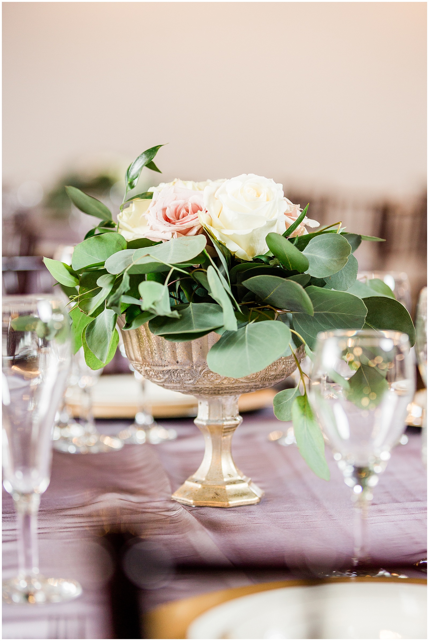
**How much is the width of the wine glass @ (362, 410) in millimetres? Answer in JSON.**
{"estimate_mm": 72}

**Please estimate the real-world length of the gold charger plate @ (152, 398), taking its longest visible dimension. Give it in millimetres. Answer in JSON.**
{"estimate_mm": 303}

**What's the straight distance from the gold charger plate @ (152, 398) over to the wine glass @ (362, 410) in millimetres? Answer in JSON.**
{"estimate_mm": 640}

**Give the true size of the gold pedestal bowl along its longest axis. Give it in millimetres. Answer in JSON.**
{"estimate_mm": 213}

**please estimate depth for the floral centerpiece @ (224, 281)
Give it in millimetres. Answer in JSON.**
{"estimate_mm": 817}

